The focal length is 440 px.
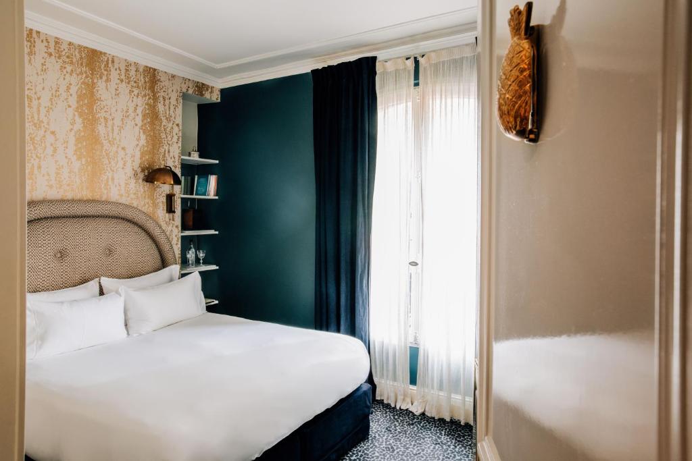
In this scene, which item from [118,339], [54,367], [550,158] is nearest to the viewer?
[550,158]

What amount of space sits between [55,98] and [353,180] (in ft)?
7.30

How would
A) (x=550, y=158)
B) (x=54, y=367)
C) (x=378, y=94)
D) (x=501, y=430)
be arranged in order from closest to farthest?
(x=550, y=158), (x=501, y=430), (x=54, y=367), (x=378, y=94)

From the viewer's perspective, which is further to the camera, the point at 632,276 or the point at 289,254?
the point at 289,254

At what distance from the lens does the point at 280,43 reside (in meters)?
3.45

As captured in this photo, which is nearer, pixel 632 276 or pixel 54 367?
pixel 632 276

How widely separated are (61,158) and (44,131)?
22 centimetres

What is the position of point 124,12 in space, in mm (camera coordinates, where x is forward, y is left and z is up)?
(2938, 1490, 1466)

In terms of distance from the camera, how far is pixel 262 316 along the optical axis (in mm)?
4152

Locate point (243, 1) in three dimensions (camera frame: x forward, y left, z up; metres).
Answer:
(2.76, 0.65, 1.45)

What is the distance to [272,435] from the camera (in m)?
1.96

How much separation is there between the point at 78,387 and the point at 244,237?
90.0 inches

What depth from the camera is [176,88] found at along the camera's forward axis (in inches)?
157

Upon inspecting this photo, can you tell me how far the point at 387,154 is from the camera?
11.1 feet

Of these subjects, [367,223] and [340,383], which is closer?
[340,383]

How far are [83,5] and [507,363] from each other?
331 cm

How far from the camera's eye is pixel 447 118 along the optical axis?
3113 millimetres

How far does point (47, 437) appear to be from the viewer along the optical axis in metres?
1.87

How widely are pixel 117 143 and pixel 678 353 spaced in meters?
3.91

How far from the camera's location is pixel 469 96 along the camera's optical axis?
3.04 m

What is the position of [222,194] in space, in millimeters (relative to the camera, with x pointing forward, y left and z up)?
(4352, 1227, 363)

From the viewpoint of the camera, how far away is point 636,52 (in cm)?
42

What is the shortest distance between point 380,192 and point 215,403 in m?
2.04
